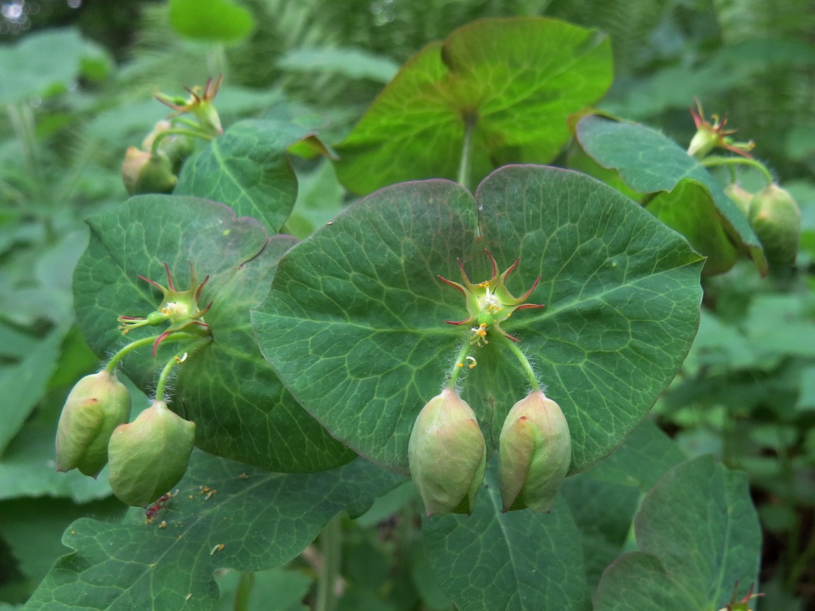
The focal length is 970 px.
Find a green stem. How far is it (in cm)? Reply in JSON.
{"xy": [142, 343], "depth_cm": 6.0}
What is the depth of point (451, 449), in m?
0.053
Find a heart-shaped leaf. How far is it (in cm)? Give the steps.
Location: (403, 309)
Opposite edges: (256, 328), (699, 289)
Span in pixels = √((699 − 256)² + (328 − 289)²) = 445 px
Physical span ≈ 2.7 cm
Distance = focal length × physical span ÷ span in pixels = 970 × 2.7 ÷ 445 = 5.9 cm
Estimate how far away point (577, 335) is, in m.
0.060
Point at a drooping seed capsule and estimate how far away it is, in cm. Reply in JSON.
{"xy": [447, 455], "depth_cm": 5.3}
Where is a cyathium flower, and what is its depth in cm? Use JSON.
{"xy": [490, 301], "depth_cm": 5.8}
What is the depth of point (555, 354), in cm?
6.0
